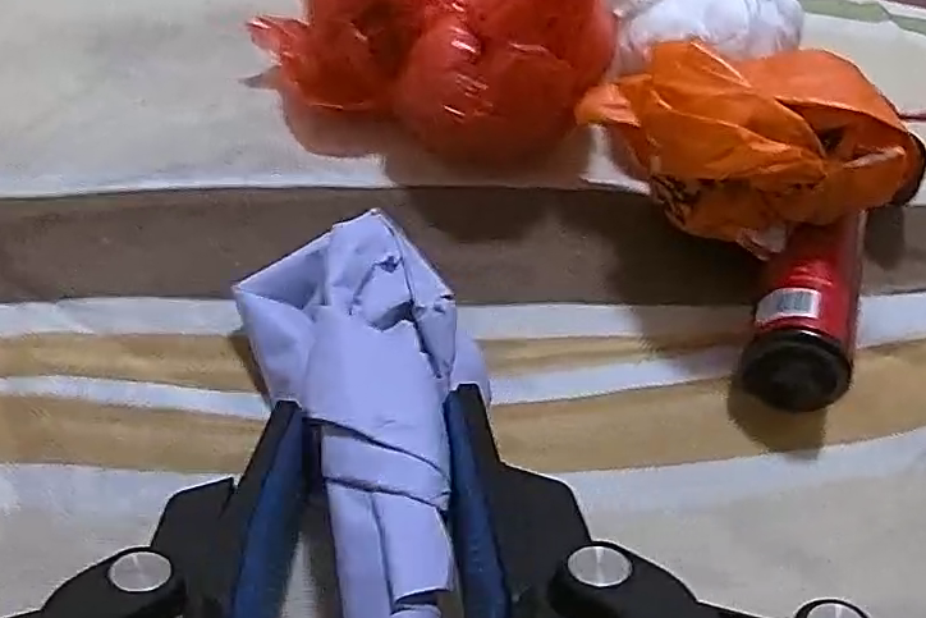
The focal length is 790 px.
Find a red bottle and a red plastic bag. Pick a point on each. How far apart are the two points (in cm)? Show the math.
Red bottle: pixel (807, 312), depth: about 13.1 cm
Red plastic bag: pixel (487, 63), depth: about 15.3 cm
Difference in the image plane: about 7.6 cm
Depth difference = 15.3 - 13.1 = 2.2 cm
Straight-line distance = sqrt(difference in the image plane^2 + depth difference^2) = sqrt(7.6^2 + 2.2^2) = 7.9 cm
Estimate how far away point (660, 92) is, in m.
0.146
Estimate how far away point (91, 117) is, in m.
0.178
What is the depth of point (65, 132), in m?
0.173
